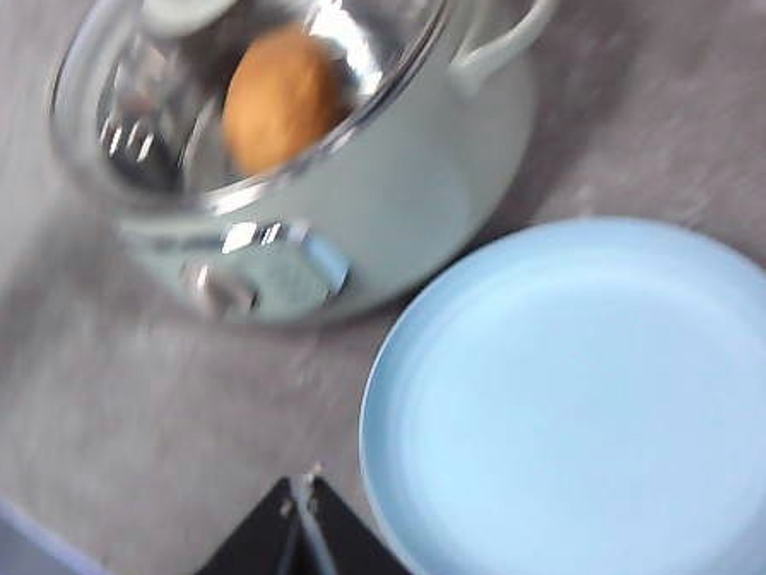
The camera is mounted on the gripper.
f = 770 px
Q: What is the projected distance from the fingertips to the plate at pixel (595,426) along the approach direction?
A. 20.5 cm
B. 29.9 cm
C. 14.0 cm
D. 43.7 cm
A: A
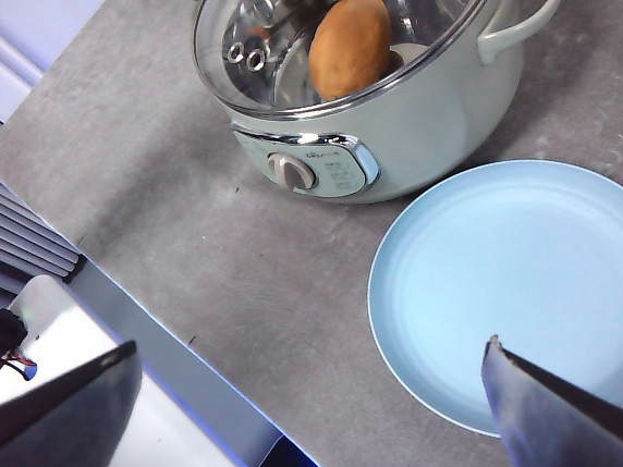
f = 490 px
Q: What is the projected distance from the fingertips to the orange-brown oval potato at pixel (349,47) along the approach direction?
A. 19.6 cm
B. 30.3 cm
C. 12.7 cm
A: B
